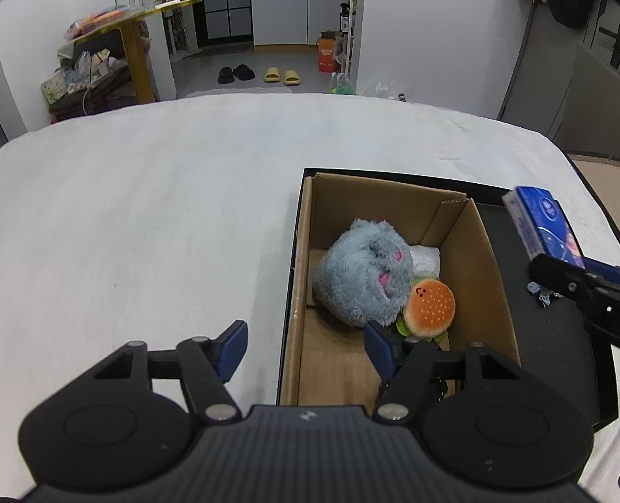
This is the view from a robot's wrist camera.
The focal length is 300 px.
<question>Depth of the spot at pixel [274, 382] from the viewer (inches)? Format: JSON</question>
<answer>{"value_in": 9.3}</answer>
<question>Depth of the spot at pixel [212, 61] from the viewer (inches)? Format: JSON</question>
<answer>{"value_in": 82.3}</answer>
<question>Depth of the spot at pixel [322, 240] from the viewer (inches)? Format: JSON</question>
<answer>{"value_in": 11.6}</answer>
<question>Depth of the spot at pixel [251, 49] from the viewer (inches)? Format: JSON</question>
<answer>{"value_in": 87.8}</answer>
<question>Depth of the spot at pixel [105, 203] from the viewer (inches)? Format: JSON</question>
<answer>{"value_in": 14.8}</answer>
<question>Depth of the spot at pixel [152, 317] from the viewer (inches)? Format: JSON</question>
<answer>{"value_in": 10.6}</answer>
